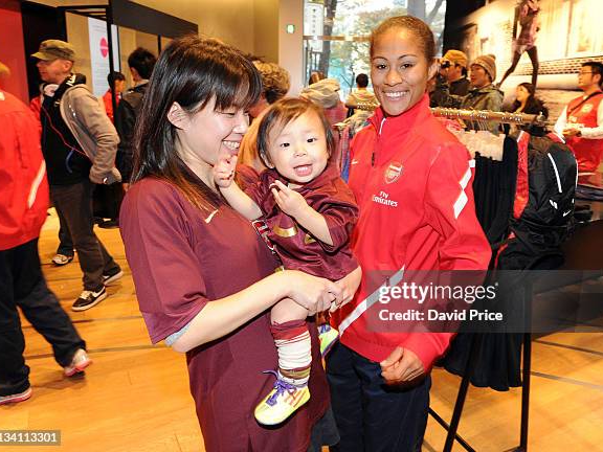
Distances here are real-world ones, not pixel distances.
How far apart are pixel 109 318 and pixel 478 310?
290 cm

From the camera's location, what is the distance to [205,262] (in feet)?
3.47

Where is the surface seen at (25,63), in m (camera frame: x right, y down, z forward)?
(-3.51, -2.07, 6.38)

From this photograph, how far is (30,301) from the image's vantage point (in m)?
2.87

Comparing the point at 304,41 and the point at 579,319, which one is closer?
the point at 579,319

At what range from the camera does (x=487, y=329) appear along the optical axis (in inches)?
82.8

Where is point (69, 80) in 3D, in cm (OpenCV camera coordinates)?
(-171, -107, 368)

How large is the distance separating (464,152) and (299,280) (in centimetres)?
67

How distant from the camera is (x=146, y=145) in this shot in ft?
3.59

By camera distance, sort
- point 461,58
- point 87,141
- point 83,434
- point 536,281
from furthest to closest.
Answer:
point 461,58, point 87,141, point 83,434, point 536,281

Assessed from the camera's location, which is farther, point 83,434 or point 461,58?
point 461,58

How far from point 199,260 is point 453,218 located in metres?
0.71

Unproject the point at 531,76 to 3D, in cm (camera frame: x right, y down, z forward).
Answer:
(355, -230, 760)

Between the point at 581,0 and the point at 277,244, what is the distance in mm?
7125

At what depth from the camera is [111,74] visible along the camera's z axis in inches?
217

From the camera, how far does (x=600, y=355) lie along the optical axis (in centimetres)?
346

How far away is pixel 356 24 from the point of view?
11.3 meters

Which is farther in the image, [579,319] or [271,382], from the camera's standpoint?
[579,319]

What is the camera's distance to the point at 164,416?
2.73 m

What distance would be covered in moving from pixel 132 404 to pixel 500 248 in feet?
7.16

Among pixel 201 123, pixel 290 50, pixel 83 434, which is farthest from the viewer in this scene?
pixel 290 50

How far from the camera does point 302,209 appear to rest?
3.86 ft

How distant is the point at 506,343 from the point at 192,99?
176 centimetres
